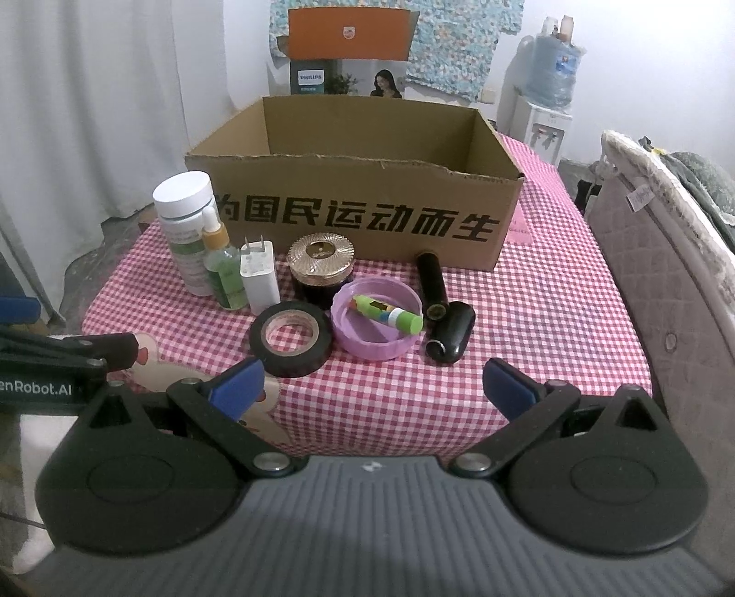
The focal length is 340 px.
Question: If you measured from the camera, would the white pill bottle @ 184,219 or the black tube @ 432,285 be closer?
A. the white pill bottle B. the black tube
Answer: A. the white pill bottle

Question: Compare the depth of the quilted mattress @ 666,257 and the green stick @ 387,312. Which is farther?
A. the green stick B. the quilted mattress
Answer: B. the quilted mattress

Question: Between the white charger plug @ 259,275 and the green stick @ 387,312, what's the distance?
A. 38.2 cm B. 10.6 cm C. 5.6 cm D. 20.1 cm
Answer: B. 10.6 cm

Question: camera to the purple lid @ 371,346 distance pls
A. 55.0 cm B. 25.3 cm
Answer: B. 25.3 cm

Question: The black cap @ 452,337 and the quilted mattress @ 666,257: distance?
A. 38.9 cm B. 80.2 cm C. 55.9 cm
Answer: C. 55.9 cm

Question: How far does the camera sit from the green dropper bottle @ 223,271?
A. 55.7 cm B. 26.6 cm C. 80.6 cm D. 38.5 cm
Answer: B. 26.6 cm

